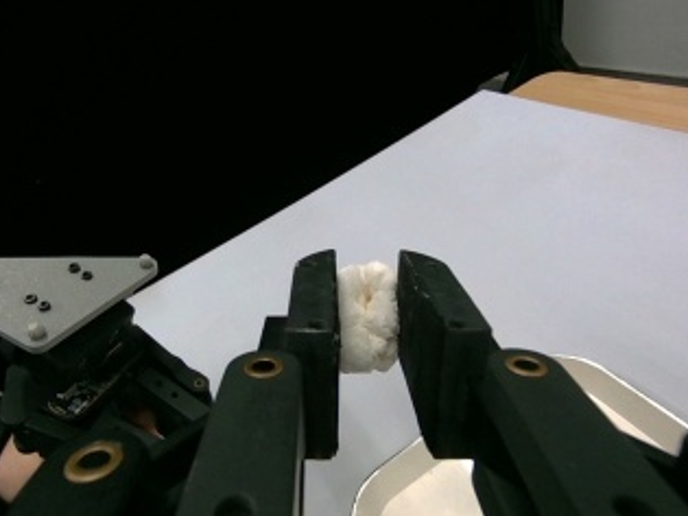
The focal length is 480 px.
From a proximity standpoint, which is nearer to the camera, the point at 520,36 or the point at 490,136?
the point at 490,136

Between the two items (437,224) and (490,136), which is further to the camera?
(490,136)

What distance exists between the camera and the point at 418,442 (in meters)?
0.243

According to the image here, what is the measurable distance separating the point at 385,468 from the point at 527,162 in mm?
309

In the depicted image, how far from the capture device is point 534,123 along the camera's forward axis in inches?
19.10

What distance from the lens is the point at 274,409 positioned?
0.060 meters

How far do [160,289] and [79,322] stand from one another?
355 mm

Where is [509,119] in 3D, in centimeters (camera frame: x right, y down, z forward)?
(17.6, -14.7, 50.9)

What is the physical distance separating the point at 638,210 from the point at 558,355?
5.46 inches

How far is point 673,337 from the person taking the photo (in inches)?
10.19

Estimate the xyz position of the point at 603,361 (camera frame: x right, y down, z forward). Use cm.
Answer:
(14.1, 5.7, 26.2)

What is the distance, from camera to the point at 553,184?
15.61 inches

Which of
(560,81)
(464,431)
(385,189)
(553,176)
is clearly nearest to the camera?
(464,431)

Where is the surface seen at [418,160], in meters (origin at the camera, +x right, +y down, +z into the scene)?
(0.079, -0.104, 0.510)

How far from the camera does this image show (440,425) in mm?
76

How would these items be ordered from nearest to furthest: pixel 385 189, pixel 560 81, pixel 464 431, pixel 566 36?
1. pixel 464 431
2. pixel 385 189
3. pixel 560 81
4. pixel 566 36

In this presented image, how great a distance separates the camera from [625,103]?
46.9 centimetres

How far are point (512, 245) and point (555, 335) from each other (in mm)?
91

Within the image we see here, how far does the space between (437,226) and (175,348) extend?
248 millimetres

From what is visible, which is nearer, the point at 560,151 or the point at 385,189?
the point at 560,151

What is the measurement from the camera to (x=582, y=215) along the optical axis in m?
0.356

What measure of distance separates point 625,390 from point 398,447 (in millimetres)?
117

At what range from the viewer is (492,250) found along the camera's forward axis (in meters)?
0.361
